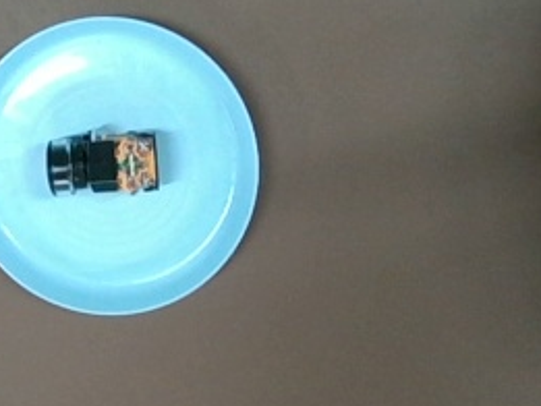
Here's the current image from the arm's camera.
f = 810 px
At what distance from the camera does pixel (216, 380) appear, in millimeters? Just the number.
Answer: 536
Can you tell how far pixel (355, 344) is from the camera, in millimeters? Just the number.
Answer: 539
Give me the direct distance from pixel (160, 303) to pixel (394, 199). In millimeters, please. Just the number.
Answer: 160
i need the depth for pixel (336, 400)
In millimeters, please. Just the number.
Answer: 546
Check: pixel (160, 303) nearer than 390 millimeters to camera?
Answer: no
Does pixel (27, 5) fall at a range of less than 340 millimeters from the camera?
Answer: no
